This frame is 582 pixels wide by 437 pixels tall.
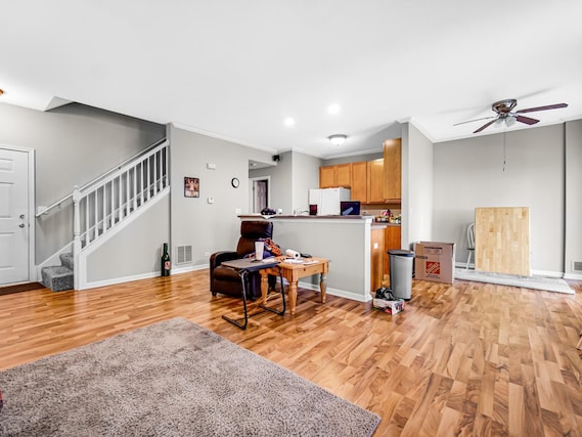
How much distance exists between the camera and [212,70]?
10.2 ft

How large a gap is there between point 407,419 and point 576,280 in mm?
5392

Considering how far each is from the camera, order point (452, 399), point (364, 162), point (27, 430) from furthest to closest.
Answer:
point (364, 162), point (452, 399), point (27, 430)

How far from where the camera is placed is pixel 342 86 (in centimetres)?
355

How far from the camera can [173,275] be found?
488 cm

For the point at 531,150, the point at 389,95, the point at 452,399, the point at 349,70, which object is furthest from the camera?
the point at 531,150

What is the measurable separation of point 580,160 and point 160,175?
7.50m

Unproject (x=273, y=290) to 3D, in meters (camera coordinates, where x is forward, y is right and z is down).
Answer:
(3.97, -0.26, 1.04)

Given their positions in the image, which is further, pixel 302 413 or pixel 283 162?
pixel 283 162

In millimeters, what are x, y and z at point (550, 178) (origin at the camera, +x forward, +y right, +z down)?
(5172, 4742, -733)

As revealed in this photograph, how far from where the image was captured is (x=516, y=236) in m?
5.02

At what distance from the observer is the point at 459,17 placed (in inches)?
91.0

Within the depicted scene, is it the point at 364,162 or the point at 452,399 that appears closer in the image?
the point at 452,399

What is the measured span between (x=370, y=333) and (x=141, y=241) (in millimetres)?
3942

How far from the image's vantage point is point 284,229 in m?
4.39

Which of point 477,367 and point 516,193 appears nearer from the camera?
point 477,367

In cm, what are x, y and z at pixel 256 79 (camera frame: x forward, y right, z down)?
(332, -43, -171)

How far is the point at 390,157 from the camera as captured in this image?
5195 millimetres

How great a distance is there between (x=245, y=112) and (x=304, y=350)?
3645mm

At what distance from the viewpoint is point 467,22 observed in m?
2.36

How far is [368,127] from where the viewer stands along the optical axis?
5.26m

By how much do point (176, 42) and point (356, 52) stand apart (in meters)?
1.78

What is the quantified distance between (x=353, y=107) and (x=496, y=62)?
69.9 inches
